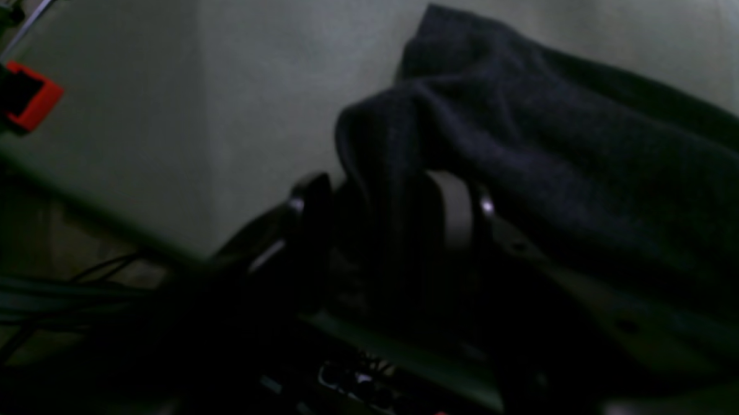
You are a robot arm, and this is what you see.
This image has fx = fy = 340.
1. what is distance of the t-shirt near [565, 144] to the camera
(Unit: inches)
4.8 in.
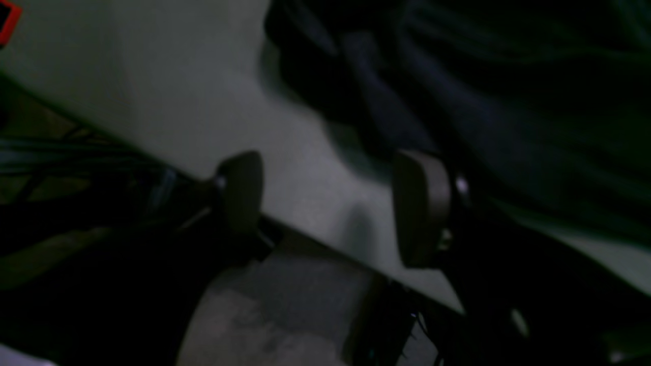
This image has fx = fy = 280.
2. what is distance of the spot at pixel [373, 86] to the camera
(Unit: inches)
5.5 in.
